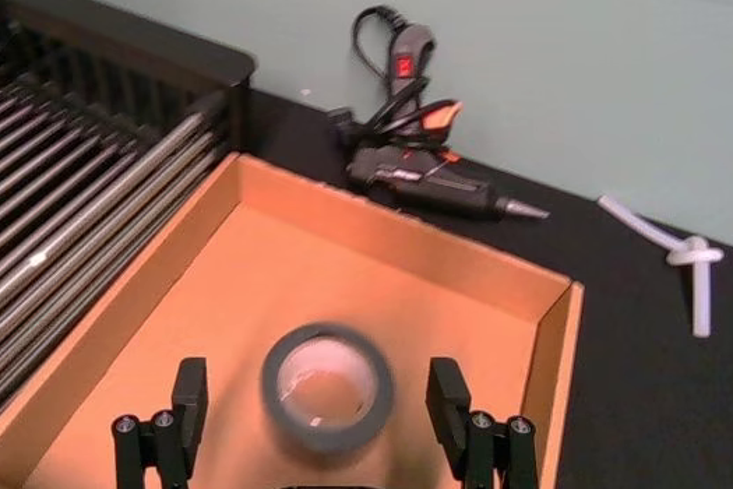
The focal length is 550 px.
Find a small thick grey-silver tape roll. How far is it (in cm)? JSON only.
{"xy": [321, 348], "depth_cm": 26.0}
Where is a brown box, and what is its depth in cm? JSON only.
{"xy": [270, 253], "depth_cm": 32.5}
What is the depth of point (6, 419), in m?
0.212
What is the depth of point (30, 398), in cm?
21.9
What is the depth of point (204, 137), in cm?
30.0
